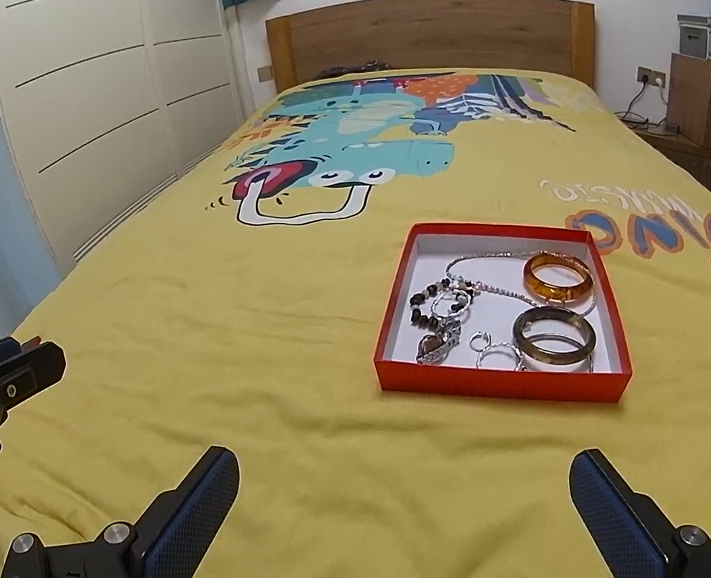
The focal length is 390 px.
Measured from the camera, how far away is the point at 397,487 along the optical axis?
0.239 m

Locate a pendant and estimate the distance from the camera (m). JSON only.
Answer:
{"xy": [437, 346], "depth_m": 0.334}

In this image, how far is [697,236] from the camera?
1.311 ft

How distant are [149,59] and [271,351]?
1.529 m

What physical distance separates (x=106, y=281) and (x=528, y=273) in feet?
2.232

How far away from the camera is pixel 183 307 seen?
1.543 feet

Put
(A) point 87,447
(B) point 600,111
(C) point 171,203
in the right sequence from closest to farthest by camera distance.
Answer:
(A) point 87,447
(C) point 171,203
(B) point 600,111

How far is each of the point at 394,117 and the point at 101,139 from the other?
998 millimetres

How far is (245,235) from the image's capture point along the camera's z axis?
58.7 cm

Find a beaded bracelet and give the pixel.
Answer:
(437, 303)

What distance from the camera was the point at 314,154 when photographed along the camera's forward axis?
0.872 meters

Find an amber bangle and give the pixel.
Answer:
(557, 277)

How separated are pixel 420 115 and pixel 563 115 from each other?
46.1 centimetres

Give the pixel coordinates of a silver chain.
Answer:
(513, 295)

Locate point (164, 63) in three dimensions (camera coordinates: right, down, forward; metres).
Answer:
(-0.835, -0.979, 1.322)

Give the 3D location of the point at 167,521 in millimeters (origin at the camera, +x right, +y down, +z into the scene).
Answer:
(-44, 49, 68)

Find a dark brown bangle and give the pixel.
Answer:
(553,336)

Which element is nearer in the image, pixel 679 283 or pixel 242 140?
pixel 679 283

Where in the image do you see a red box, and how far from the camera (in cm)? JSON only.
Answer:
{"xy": [499, 381], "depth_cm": 26.7}

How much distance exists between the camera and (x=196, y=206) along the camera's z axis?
2.538 feet

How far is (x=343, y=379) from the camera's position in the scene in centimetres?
32.9

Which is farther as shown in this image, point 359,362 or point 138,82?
point 138,82

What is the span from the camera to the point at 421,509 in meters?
0.220
